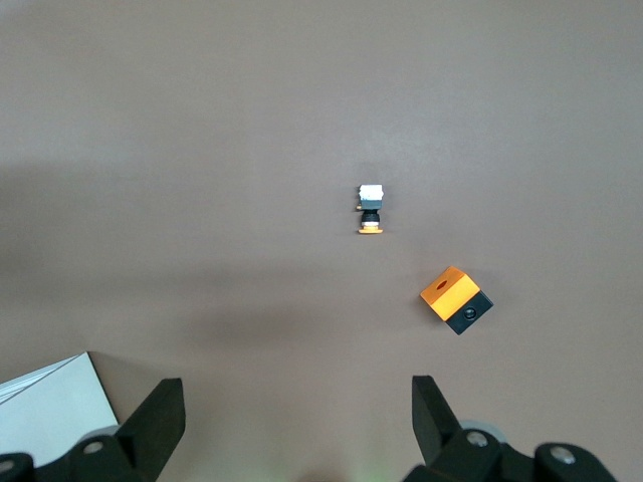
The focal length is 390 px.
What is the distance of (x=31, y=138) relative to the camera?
639 mm

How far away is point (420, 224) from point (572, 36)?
371 millimetres

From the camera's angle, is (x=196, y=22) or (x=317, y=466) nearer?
(x=196, y=22)

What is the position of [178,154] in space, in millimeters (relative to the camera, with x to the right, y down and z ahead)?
(-239, -145, 636)

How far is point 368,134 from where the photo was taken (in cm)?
62.3

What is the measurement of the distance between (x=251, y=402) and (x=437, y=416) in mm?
630

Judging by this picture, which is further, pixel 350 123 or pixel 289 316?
pixel 289 316

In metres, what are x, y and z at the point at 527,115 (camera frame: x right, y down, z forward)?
(0.325, -0.202, 0.614)

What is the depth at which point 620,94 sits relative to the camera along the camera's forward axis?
60.6 cm

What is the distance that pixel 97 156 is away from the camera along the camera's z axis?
2.100 ft

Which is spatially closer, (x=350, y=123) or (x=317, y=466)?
(x=350, y=123)

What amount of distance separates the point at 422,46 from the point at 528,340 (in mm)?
516

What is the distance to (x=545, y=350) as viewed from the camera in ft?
2.161

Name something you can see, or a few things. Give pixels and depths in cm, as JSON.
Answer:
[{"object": "button", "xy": [371, 210], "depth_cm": 61.7}, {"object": "cube", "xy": [454, 297], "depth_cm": 57.5}]

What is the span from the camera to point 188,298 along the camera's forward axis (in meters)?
0.665

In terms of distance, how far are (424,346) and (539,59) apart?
49.7 cm

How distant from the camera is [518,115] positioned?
2.014ft

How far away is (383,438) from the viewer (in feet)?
2.254
